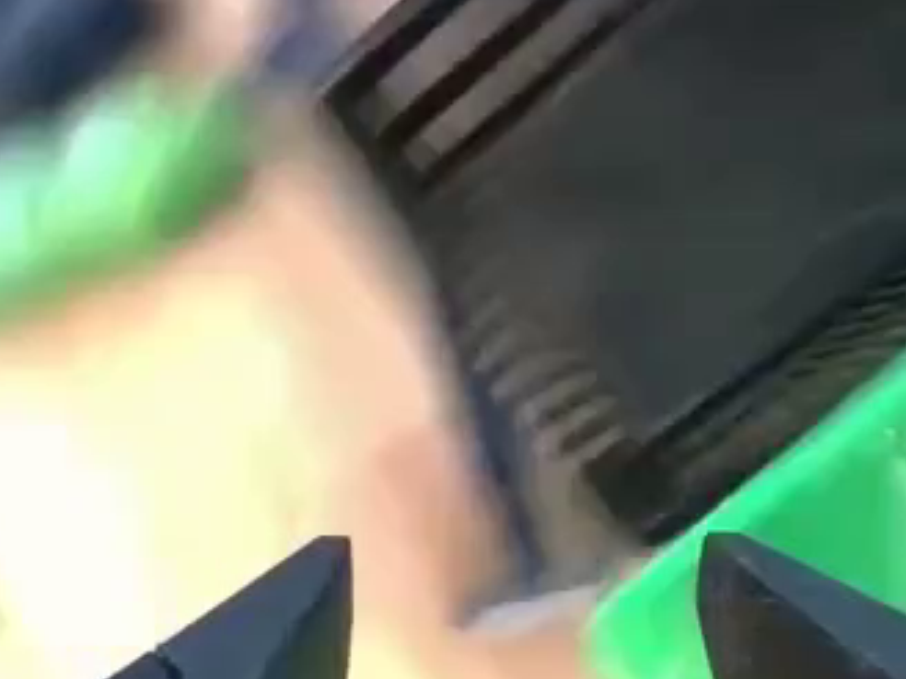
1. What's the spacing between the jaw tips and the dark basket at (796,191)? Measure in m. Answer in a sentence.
From the fingertips, the distance to the dark basket at (796,191) comes to 0.14 metres.
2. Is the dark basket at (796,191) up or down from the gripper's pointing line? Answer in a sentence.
In the gripper's own frame, the vertical direction toward the dark basket at (796,191) is up.
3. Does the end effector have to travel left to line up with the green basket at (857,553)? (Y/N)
N
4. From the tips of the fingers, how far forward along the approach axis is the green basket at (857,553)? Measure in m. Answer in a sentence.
To be level with the green basket at (857,553), the gripper must still advance 0.09 metres.
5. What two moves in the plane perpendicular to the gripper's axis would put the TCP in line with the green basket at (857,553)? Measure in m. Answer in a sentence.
In the tool frame, pointing the fingers straight at the green basket at (857,553) calls for a shift of 0.08 metres right and 0.04 metres down.
